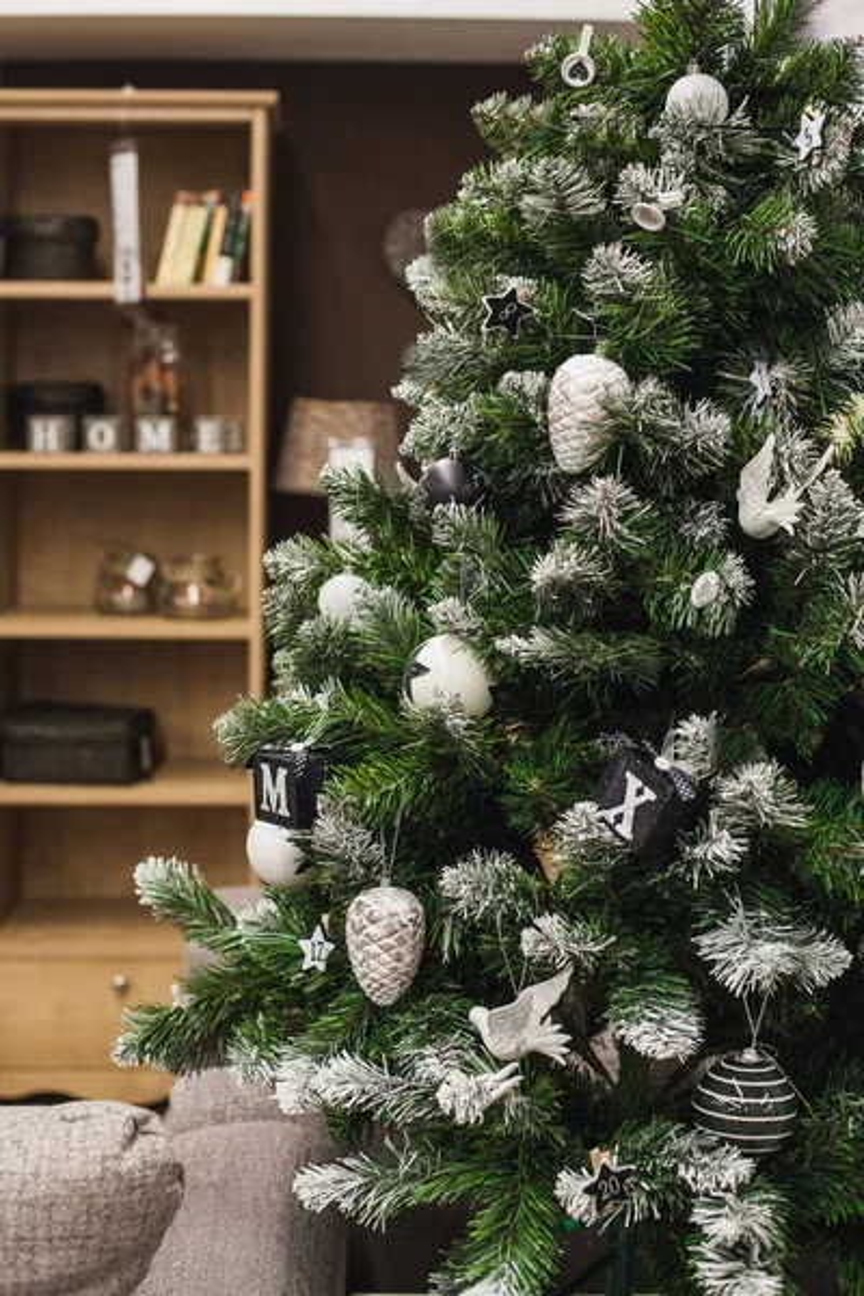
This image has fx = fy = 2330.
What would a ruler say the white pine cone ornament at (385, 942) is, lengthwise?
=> 0.09 m
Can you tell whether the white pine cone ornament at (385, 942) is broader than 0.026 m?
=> yes
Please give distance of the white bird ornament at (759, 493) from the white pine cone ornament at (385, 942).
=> 0.43 m
